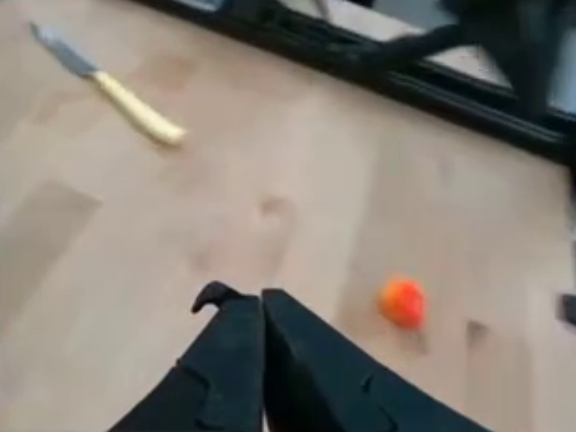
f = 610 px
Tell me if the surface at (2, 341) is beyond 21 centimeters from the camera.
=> yes
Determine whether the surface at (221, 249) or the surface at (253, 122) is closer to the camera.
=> the surface at (221, 249)
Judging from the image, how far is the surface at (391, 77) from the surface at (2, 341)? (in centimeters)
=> approximately 46.2 centimeters
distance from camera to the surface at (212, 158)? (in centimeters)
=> approximately 50.8 centimeters
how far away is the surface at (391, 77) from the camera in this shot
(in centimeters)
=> approximately 64.4 centimeters
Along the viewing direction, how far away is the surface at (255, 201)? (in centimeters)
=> approximately 48.8 centimeters
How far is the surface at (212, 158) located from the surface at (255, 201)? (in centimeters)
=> approximately 5.6 centimeters
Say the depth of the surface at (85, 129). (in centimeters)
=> approximately 48.5 centimeters
